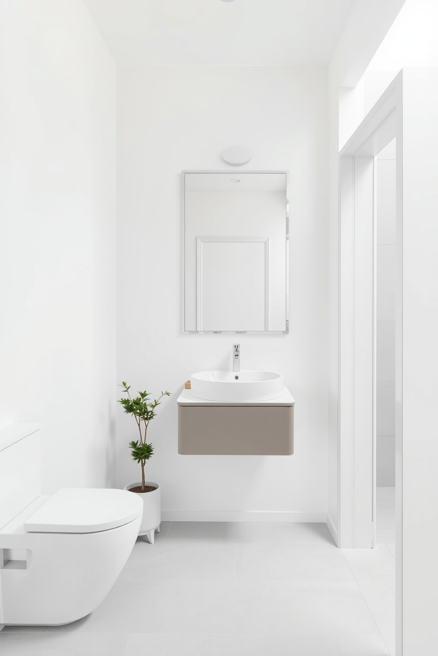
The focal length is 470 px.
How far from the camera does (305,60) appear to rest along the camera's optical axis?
269 centimetres

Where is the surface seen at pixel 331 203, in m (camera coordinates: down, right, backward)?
(-0.72, 0.64, -2.71)

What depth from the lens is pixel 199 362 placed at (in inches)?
110

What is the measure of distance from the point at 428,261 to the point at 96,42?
2.01m

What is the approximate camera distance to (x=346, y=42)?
2336 millimetres

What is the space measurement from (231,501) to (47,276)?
5.67 feet

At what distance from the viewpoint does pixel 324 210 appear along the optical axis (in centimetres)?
277

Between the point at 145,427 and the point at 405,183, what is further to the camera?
the point at 145,427

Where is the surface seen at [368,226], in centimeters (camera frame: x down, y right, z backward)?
(-53, 77, -244)

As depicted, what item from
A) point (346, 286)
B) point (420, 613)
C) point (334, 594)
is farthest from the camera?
point (346, 286)

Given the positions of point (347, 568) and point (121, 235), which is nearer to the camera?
point (347, 568)

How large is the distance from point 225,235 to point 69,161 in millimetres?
999

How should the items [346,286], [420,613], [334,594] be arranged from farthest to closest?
[346,286], [334,594], [420,613]

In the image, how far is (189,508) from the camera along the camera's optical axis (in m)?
2.82

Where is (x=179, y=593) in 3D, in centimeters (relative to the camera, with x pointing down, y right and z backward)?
(115, -17, -204)

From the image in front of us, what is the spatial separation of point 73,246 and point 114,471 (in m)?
1.39

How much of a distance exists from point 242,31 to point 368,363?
1819 mm

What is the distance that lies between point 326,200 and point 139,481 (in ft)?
6.51

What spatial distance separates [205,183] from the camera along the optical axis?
2.77 m

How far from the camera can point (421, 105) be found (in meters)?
1.53

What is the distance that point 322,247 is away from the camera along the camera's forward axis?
2.78 meters

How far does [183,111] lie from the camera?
2770 mm

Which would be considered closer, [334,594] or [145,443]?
[334,594]
